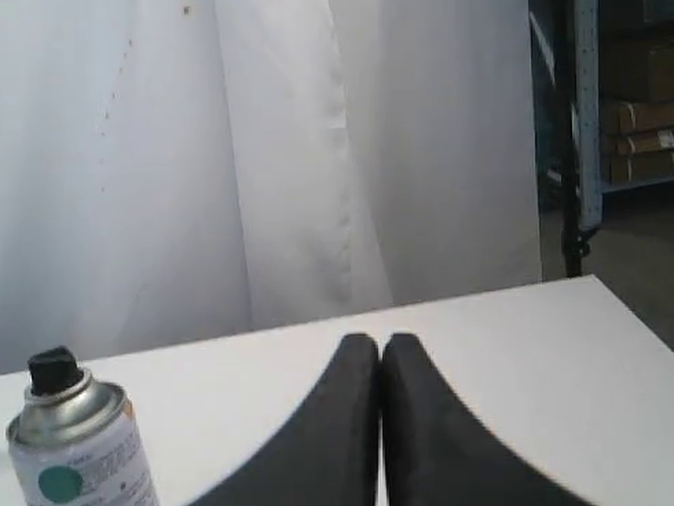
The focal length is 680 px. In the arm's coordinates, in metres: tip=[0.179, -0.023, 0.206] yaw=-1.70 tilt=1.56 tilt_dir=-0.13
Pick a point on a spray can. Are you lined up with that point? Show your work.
Spray can: pixel (76, 484)
Spot straight below the gripper: below the picture
Offset right in the picture: about -0.161 m
Offset up in the picture: about 0.171 m
Picture right, in the arm's axes = (cos(yaw), sin(yaw)) = (cos(-1.70), sin(-1.70)) = (-0.129, -0.992)
Picture up, in the arm's axes = (-sin(yaw), cos(yaw)) = (0.992, -0.129)
Move = offset right * picture right + offset up * picture up = -0.161 * (-0.129, -0.992) + 0.171 * (0.992, -0.129) = (0.190, 0.138) m
New position = tip + move = (0.179, -0.023) + (0.190, 0.138) = (0.369, 0.115) m
Distance to move = sqrt(0.190^2 + 0.138^2) = 0.235 m
Lined up (within 0.02 m)? 0.235 >= 0.02, so no
